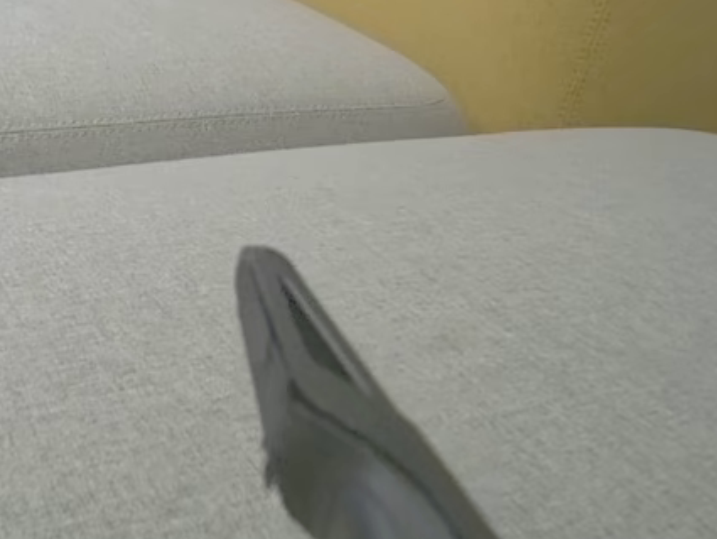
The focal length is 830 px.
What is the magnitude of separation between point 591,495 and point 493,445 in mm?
25

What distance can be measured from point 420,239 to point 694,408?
0.11 meters

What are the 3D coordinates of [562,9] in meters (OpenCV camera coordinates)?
(0.158, -0.211, 0.738)

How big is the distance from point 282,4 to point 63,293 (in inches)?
25.56

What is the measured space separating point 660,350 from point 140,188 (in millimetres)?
197

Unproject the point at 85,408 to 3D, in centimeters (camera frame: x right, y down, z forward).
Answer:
(-7.0, 3.8, 21.2)

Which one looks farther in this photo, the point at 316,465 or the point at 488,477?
the point at 488,477

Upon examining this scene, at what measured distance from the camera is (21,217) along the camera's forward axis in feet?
1.00

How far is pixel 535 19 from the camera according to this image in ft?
2.46

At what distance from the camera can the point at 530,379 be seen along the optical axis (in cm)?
27.8

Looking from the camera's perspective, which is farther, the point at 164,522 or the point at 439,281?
the point at 439,281

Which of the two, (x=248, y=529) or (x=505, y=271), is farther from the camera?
(x=505, y=271)

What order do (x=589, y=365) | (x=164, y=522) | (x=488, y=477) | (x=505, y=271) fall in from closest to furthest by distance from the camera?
(x=164, y=522)
(x=488, y=477)
(x=589, y=365)
(x=505, y=271)

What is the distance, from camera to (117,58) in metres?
0.58

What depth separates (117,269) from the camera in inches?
10.95

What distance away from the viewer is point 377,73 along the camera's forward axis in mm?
706

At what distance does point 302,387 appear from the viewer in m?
0.09

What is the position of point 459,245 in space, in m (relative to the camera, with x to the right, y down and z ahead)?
(0.037, -0.010, 0.353)

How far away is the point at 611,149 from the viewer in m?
0.54

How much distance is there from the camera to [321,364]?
0.09m

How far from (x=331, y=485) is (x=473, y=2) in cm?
75.8

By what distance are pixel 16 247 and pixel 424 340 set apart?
0.466 feet

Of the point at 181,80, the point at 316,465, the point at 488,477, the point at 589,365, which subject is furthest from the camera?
the point at 181,80
